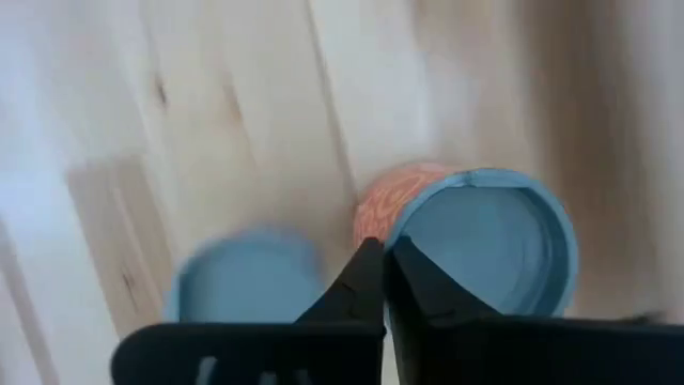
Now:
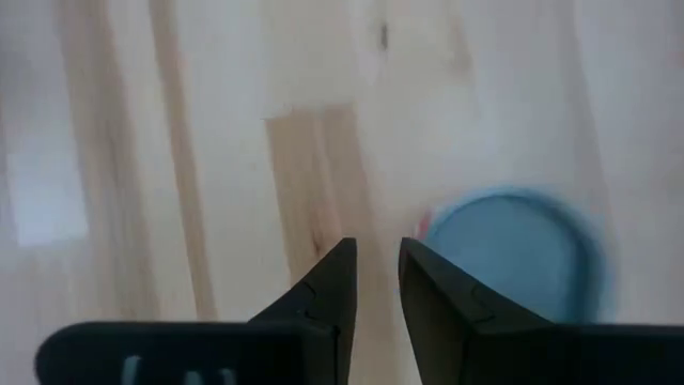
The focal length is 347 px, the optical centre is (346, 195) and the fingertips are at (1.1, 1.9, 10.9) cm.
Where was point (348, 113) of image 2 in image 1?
[139, 164]
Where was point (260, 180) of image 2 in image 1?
[70, 234]
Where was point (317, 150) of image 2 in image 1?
[116, 199]
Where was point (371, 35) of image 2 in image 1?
[148, 82]
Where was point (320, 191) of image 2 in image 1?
[124, 237]
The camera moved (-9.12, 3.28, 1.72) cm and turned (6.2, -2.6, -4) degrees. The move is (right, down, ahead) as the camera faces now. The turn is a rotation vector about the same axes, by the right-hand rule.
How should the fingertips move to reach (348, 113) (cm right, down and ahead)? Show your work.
In image 1: (139, 164)
Lens distortion: small
Corrected for the turn = (139, 164) rotated by (-6.2, 2.6, 4) degrees = (162, 189)
Disparity in x = 162 - 348 = -186 px
Pixels from centre = 162 - 346 = -184 px
Depth = (focal length * move right - pixels from centre * move ahead) / disparity = (347 * (-9.12) - (-184) * 1.72) / (-186) = (-3164.64 - (-316.48)) / (-186) = -2848.16 / (-186) = 15.3 cm
Right of the camera = (x - centre x) * depth / focal length = (348 - 346) * 15.3 / 347 = 0.1 cm
Down from the camera = (y - centre y) * depth / focal length = (113 - 195) * 15.3 / 347 = -3.6 cm
From the fingertips = (right, down, depth) - fingertips = (0.1, -3.6, 15.3) - (1.1, 1.9, 10.9) = (-1.0, -5.5, 4.4) cm
Would closing now pinch that exact spot? no
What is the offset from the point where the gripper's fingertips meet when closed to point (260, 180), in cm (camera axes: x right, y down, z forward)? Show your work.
In image 1: (70, 234)
Lens distortion: small
Corrected for the turn = (70, 234) rotated by (-6.2, 2.6, 4) degrees = (88, 252)
Disparity in x = 88 - 260 = -172 px
Pixels from centre = 88 - 346 = -258 px
Depth = (focal length * move right - pixels from centre * move ahead) / disparity = (347 * (-9.12) - (-258) * 1.72) / (-172) = (-3164.64 - (-443.76)) / (-172) = -2720.88 / (-172) = 15.8 cm
Right of the camera = (x - centre x) * depth / focal length = (260 - 346) * 15.8 / 347 = -3.9 cm
Down from the camera = (y - centre y) * depth / focal length = (180 - 195) * 15.8 / 347 = -0.7 cm
From the fingertips = (right, down, depth) - fingertips = (-3.9, -0.7, 15.8) - (1.1, 1.9, 10.9) = (-5.0, -2.6, 4.9) cm
Would closing now pinch that exact spot? no
